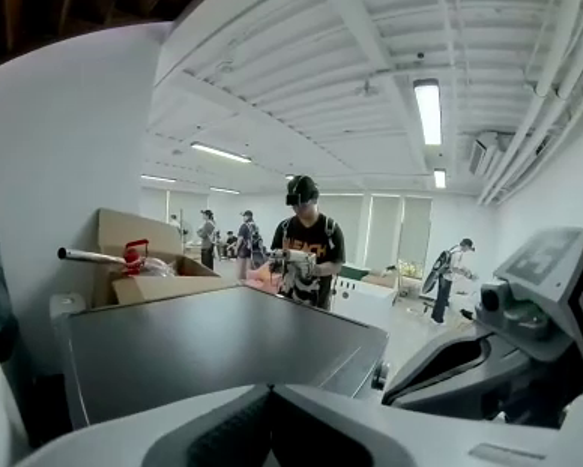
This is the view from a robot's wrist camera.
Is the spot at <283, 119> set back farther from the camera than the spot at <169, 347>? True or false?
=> true
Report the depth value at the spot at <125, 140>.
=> 1.21 m
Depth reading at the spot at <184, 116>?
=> 2.98 m
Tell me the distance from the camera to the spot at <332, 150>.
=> 4.19 m
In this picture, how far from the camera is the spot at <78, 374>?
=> 0.20 m
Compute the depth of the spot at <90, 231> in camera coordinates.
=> 1.07 m
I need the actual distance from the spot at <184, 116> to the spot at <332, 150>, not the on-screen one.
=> 2.58 m
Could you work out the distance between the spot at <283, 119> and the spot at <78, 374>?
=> 3.49 m
